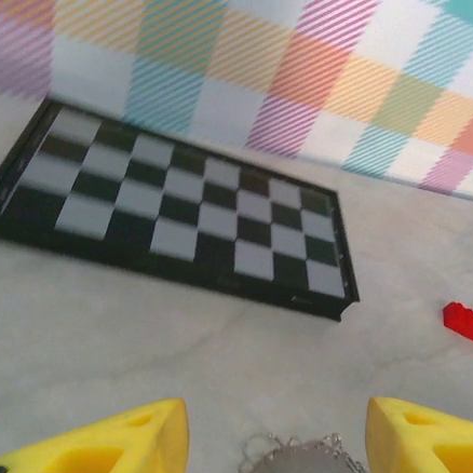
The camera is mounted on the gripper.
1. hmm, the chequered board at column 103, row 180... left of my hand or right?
The answer is left.
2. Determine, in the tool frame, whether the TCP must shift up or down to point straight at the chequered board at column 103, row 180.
Move down.
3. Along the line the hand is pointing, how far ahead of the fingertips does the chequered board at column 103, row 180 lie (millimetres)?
331 millimetres or so.
